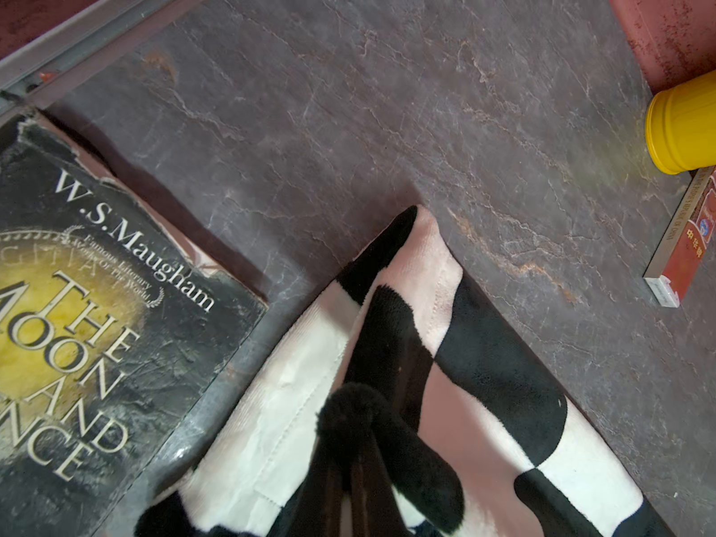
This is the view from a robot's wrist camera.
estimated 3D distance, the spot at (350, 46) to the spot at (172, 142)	5.6 inches
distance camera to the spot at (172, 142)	6.9 inches
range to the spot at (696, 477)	15.5 inches
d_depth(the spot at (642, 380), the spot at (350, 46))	5.2 inches
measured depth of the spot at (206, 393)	7.3 inches
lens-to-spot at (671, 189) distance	14.8 inches
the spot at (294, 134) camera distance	8.1 inches
